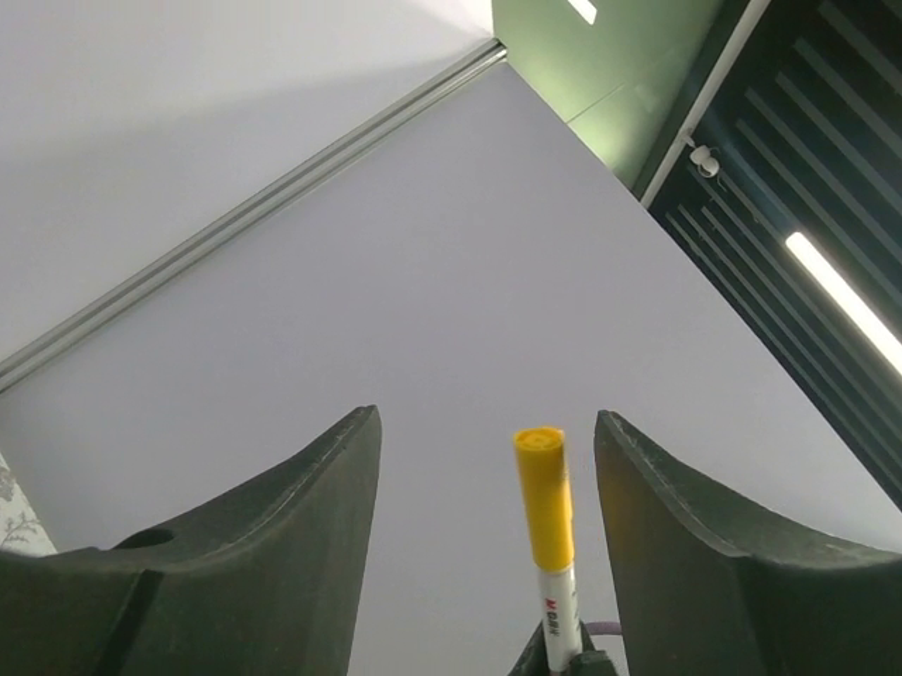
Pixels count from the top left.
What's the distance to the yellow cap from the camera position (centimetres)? About 14.2 cm from the camera.
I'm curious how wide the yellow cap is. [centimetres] Somewhere near 1.1 cm.
